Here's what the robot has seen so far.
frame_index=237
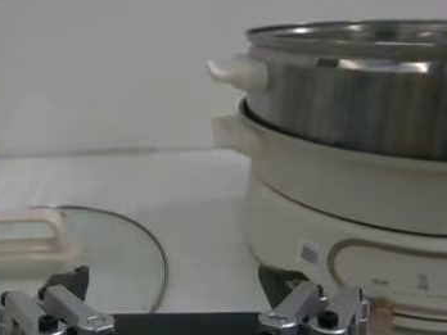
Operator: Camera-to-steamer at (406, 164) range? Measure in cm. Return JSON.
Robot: {"estimate_cm": 29.5}
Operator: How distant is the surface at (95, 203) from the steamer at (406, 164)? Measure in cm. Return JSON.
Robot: {"estimate_cm": 38.4}
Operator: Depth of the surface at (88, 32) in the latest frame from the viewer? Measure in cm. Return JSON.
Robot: {"estimate_cm": 65.2}
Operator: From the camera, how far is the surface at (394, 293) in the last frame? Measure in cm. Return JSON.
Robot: {"estimate_cm": 33.4}
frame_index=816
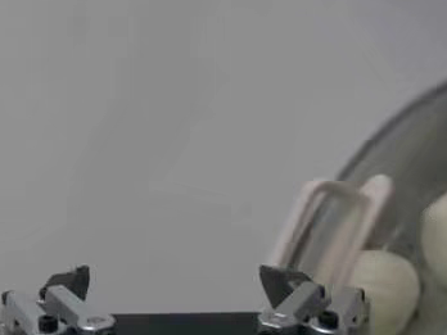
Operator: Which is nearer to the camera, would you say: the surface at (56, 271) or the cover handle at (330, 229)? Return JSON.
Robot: {"estimate": "cover handle at (330, 229)"}
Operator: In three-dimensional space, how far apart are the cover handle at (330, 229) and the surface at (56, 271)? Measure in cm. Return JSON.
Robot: {"estimate_cm": 37.7}
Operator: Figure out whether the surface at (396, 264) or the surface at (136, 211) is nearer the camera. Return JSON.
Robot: {"estimate": "surface at (396, 264)"}
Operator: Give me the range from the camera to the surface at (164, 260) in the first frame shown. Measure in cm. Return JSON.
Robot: {"estimate_cm": 42.5}
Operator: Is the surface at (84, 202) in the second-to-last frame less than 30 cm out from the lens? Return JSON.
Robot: {"estimate": false}
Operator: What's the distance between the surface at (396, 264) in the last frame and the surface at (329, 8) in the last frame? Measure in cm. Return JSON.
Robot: {"estimate_cm": 44.3}
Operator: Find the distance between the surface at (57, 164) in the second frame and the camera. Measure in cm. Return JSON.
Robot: {"estimate_cm": 56.9}
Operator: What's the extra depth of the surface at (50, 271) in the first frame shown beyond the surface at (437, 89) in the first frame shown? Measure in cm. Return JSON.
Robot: {"estimate_cm": 11.7}
